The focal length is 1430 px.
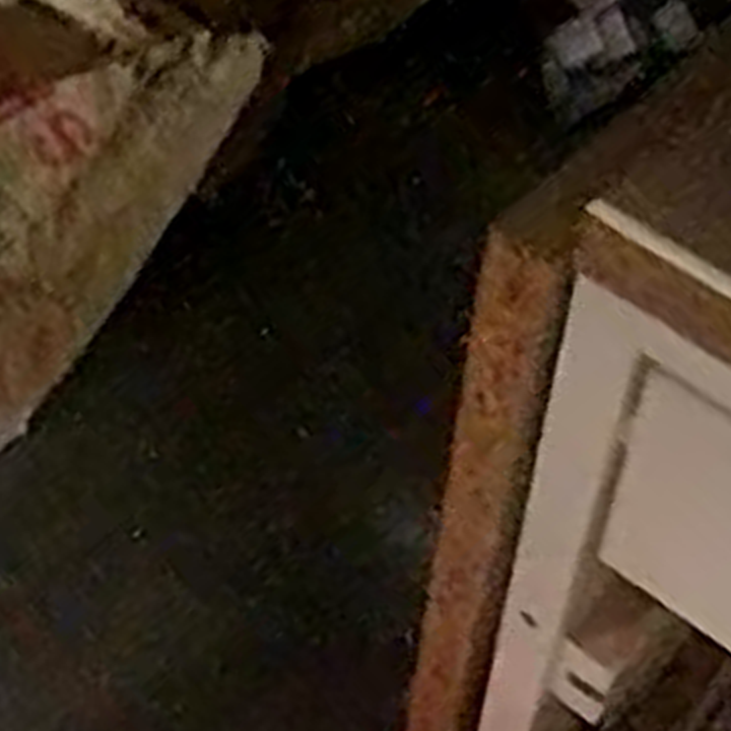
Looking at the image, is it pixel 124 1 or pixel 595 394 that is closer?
pixel 595 394

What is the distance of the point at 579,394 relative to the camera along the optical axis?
293mm

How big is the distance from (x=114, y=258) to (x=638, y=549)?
86.0 cm

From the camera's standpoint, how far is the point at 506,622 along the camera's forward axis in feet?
1.23

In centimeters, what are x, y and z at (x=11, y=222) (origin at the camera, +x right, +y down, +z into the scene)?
(-27.6, -11.1, 109.6)

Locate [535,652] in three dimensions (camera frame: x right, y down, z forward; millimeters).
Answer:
(43, 73, 379)

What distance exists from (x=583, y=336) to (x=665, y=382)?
1.7cm

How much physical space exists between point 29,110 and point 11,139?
2.7 cm

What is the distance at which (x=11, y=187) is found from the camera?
1100 millimetres

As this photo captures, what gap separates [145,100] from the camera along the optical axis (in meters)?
1.15

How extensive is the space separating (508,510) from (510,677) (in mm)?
76

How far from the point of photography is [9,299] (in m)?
1.08

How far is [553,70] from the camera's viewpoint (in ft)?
4.08

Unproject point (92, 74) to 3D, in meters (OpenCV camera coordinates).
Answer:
(-0.220, -0.235, 1.133)

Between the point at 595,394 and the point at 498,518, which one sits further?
the point at 498,518

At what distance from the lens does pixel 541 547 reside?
341mm

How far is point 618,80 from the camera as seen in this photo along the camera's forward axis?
1228 mm

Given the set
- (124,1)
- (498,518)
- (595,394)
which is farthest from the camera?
(124,1)

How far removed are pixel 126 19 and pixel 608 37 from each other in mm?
408

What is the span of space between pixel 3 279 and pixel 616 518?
0.85 meters

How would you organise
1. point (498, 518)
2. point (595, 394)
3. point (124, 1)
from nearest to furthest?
point (595, 394), point (498, 518), point (124, 1)

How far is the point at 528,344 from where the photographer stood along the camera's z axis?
0.29 metres
